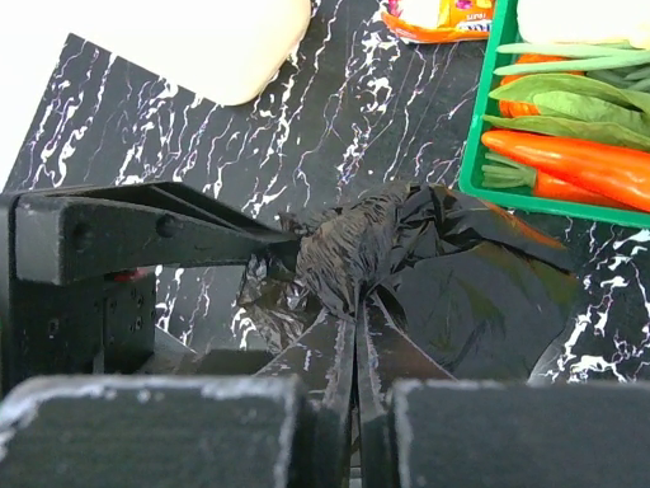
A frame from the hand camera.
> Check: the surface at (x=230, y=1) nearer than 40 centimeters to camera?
nope
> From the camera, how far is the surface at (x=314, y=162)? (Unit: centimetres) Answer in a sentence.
I'd say 58.7 centimeters.
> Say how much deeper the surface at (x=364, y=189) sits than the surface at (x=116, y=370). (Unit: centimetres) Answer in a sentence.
That's about 36.0 centimeters.
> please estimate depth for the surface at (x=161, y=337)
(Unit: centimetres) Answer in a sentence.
That's 65.5 centimeters.
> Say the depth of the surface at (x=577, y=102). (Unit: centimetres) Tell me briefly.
Depth: 40.1 centimeters.
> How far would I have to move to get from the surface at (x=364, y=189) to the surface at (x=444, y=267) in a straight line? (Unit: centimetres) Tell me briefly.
40.4 centimeters
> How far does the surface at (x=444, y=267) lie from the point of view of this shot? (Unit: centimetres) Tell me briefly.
Maybe 15.8 centimeters.
